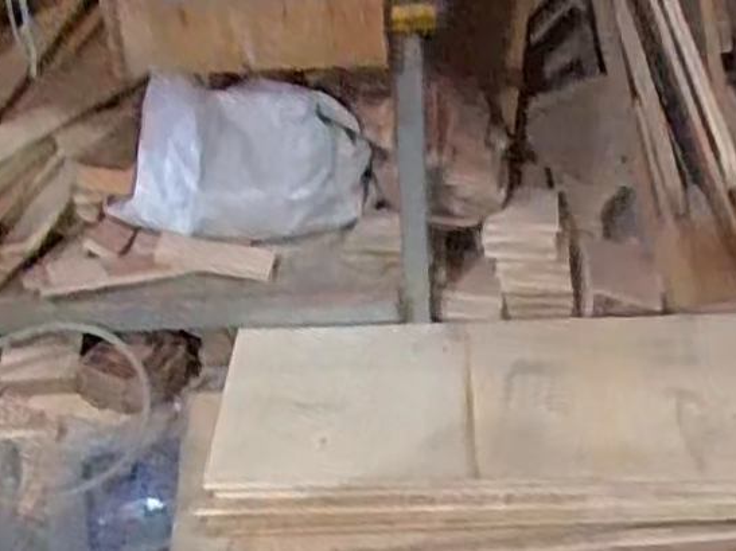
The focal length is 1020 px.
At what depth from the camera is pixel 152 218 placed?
1142 millimetres

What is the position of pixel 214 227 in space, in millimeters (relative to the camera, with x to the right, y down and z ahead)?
(-172, -54, 1145)

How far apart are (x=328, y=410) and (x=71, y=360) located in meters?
0.317

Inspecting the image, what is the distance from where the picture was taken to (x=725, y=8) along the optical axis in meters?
1.025

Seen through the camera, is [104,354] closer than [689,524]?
No

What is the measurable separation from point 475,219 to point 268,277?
0.822 feet

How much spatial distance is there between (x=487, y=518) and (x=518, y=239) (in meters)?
0.357

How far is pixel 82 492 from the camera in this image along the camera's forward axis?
0.999 m

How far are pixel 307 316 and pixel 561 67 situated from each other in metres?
0.483

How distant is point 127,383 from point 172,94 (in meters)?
0.312

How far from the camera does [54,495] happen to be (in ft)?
3.305

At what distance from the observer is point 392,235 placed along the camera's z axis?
108.4cm

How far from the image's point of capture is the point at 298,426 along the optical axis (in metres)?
0.932

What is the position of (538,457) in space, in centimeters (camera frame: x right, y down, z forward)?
(14.7, 15.7, 88.4)

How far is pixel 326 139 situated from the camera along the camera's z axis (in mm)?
1089

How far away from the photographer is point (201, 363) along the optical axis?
3.787ft

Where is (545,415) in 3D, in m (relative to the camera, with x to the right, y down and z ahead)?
(0.159, 0.126, 0.920)

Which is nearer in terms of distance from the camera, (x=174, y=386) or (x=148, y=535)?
(x=148, y=535)

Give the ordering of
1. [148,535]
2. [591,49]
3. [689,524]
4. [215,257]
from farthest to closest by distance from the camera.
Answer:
[591,49] > [215,257] > [148,535] > [689,524]

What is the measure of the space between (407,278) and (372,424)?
19.6cm

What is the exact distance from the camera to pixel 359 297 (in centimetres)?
105.9

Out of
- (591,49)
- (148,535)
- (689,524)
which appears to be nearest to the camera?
(689,524)

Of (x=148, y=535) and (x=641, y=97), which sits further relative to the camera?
(x=641, y=97)
